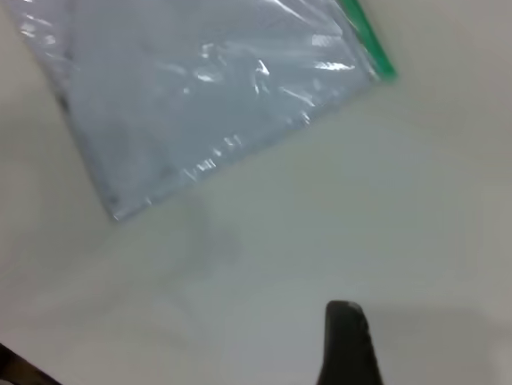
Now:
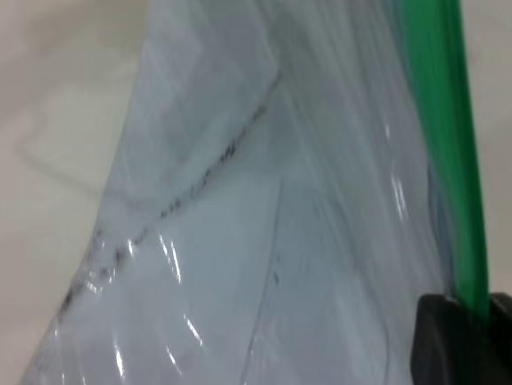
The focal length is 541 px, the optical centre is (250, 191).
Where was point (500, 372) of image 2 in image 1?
on the gripper
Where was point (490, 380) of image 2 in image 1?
on the gripper
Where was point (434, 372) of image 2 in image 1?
on the gripper
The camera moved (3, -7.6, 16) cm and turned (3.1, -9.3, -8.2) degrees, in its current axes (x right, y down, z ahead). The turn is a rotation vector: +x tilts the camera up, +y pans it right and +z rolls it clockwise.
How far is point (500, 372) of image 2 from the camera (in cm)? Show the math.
Match in image 1: it moves with the camera, so can't triangulate
Depth ≈ 9.4 cm
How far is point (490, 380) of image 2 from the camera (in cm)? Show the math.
Match in image 1: it moves with the camera, so can't triangulate
Depth ≈ 9.2 cm
